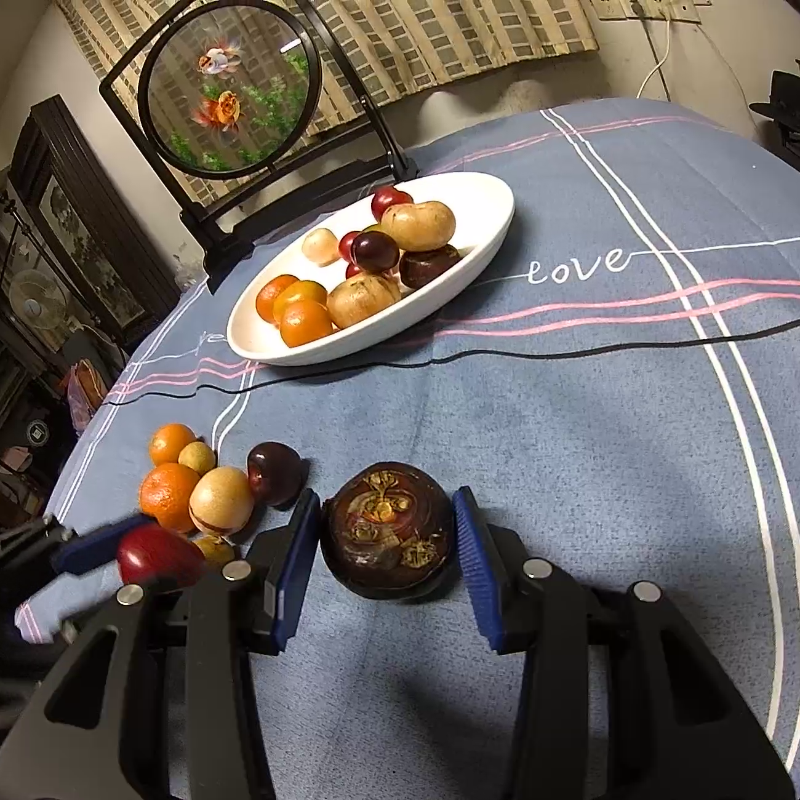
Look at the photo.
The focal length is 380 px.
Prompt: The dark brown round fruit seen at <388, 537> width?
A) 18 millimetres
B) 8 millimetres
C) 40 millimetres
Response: C

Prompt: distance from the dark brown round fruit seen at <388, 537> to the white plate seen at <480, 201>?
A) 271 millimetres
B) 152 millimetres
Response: A

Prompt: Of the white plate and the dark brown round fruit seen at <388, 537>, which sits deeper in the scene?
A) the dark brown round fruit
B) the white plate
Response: B

